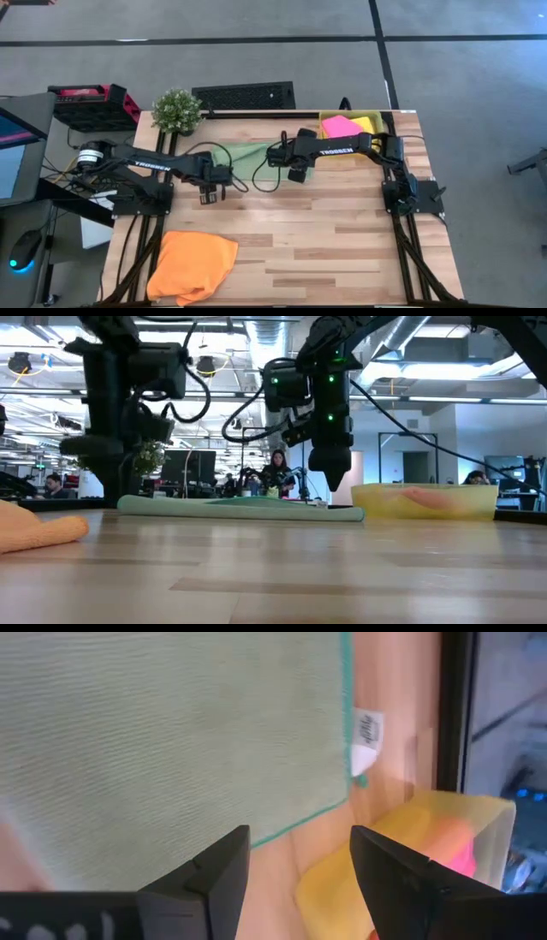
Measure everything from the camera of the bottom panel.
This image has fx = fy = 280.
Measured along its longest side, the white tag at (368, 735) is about 0.043 m.
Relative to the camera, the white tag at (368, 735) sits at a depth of 0.203 m.
